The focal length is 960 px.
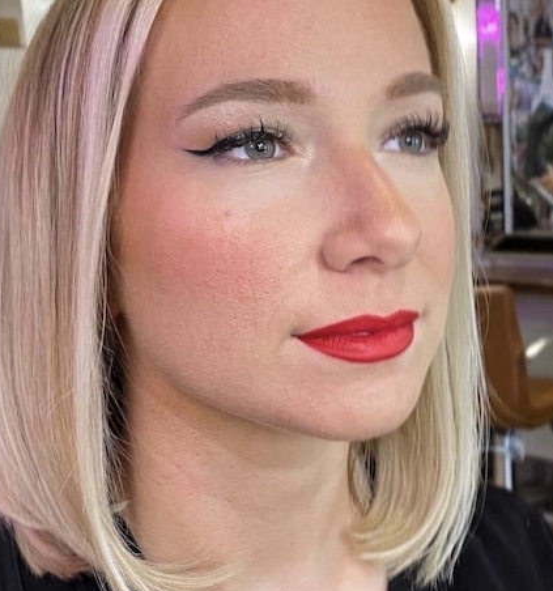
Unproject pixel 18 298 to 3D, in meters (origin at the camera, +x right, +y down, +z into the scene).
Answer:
(-0.20, 0.00, 0.76)

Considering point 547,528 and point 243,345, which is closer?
point 243,345

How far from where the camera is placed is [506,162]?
353 cm

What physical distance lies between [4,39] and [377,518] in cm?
586

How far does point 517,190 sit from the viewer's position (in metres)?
3.50

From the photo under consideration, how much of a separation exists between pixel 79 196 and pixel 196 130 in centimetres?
10

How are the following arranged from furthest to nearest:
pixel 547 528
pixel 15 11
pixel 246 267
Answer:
pixel 15 11
pixel 547 528
pixel 246 267

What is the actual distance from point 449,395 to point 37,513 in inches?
16.4

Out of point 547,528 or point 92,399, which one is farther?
point 547,528

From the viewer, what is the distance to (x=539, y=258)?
11.3 feet

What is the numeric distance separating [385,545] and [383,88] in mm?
417

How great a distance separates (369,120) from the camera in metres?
0.71

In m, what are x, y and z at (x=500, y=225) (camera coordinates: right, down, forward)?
(0.83, -0.26, 3.58)

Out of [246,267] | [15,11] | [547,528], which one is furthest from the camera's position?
[15,11]

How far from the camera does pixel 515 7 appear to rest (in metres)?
3.39

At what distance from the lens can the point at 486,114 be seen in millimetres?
3557

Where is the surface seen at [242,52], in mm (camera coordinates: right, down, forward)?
(-25, -177, 697)

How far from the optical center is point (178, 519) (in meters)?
0.78

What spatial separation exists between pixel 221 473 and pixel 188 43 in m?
0.33

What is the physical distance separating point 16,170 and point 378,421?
1.13ft

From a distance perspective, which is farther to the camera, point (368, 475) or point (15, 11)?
point (15, 11)

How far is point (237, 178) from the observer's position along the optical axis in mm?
687

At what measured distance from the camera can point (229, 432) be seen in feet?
2.48
